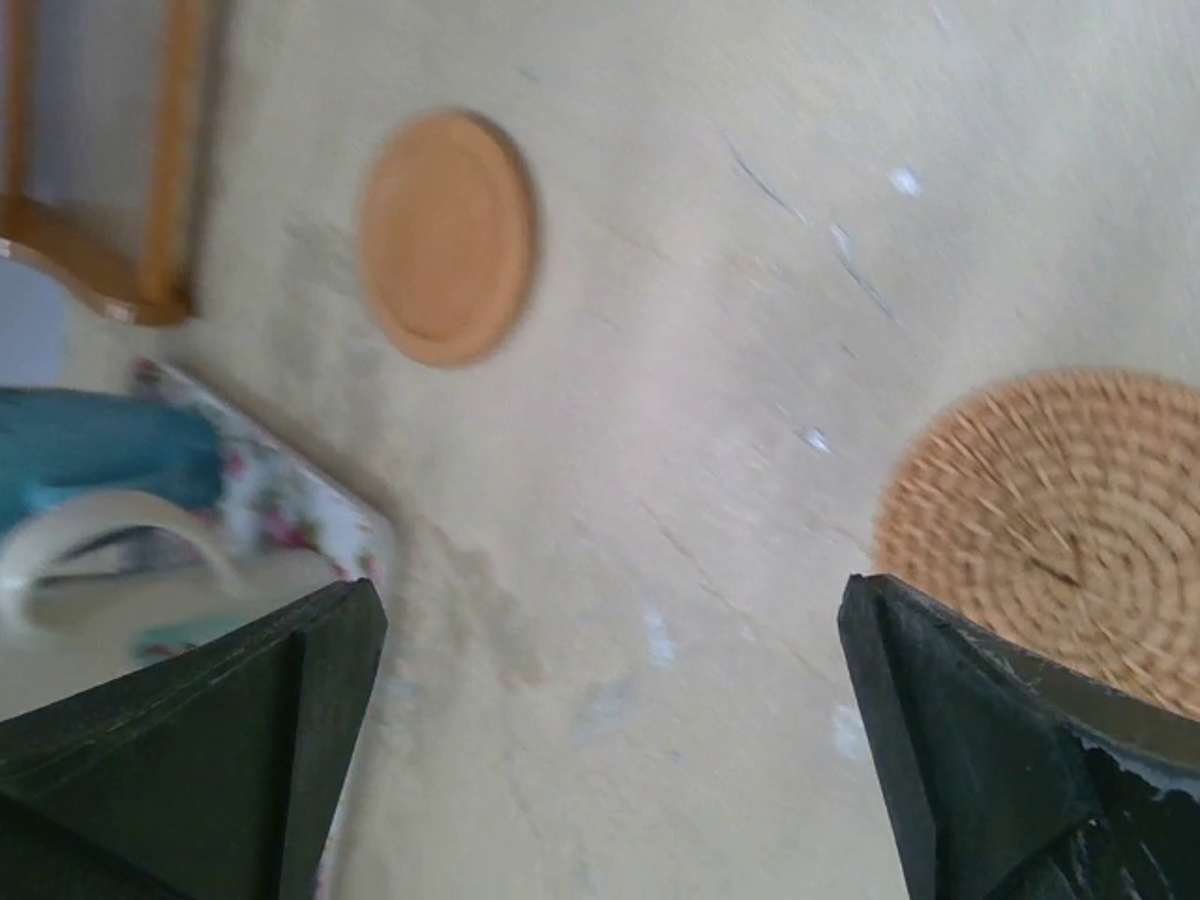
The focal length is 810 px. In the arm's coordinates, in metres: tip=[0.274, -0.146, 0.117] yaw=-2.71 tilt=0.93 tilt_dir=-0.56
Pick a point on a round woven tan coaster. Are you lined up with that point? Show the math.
Round woven tan coaster: pixel (1116, 544)
Spot straight below the gripper: (831, 521)
Error right in the picture ≈ 0.071 m
Error up in the picture ≈ 0.003 m
Picture right, in the arm's axes = (cos(yaw), sin(yaw)) = (cos(-2.71), sin(-2.71)) = (-0.908, -0.418)
Picture up, in the arm's axes = (-sin(yaw), cos(yaw)) = (0.418, -0.908)
Move = error right * picture right + error up * picture up = 0.071 * (-0.908, -0.418) + 0.003 * (0.418, -0.908) = (-0.063, -0.032) m
Goal = tip + move = (0.274, -0.146) + (-0.063, -0.032) = (0.211, -0.178) m
Distance to move = sqrt((-0.063)^2 + (-0.032)^2) = 0.071 m
Lined up (within 0.02 m)? 0.071 >= 0.02, so no
